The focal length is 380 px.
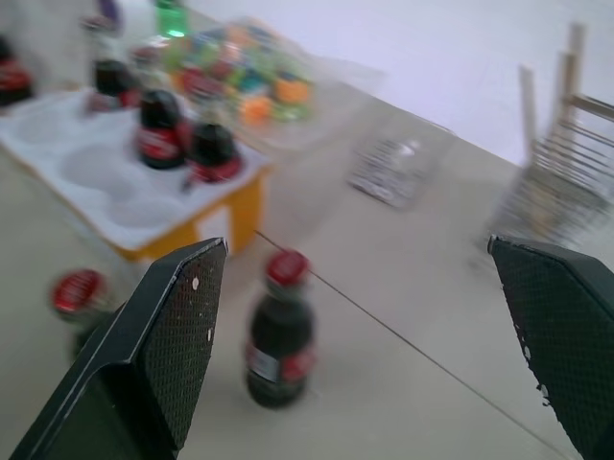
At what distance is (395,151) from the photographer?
0.591 meters

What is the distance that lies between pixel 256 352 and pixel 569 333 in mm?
224

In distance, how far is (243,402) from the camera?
0.322 meters

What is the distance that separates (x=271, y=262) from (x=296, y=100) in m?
0.434

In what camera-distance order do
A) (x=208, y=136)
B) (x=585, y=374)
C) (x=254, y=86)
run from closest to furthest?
(x=585, y=374)
(x=208, y=136)
(x=254, y=86)

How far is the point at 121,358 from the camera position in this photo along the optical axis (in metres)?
0.056

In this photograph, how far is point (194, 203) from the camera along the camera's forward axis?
0.340m

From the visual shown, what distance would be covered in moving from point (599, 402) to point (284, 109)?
57.8cm

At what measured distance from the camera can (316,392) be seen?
33.7cm

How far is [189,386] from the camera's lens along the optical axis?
74mm

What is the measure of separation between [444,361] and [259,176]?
0.265 m

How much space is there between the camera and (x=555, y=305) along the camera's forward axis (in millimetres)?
73

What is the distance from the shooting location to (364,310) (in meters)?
0.412

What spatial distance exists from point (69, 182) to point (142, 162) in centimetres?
6.8

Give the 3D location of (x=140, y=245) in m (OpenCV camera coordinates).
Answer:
(-0.131, 0.013, 0.304)

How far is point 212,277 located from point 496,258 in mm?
73

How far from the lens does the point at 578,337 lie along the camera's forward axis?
0.067 meters

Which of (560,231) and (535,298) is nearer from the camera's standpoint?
(535,298)

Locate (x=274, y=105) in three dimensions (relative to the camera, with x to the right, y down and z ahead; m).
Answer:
(-0.043, -0.193, 0.592)

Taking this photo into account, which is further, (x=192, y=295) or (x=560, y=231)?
(x=560, y=231)

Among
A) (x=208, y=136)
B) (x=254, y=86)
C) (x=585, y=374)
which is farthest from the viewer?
(x=254, y=86)

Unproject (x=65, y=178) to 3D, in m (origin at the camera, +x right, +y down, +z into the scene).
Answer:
(-0.221, -0.047, 0.351)

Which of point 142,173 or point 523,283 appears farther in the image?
point 142,173
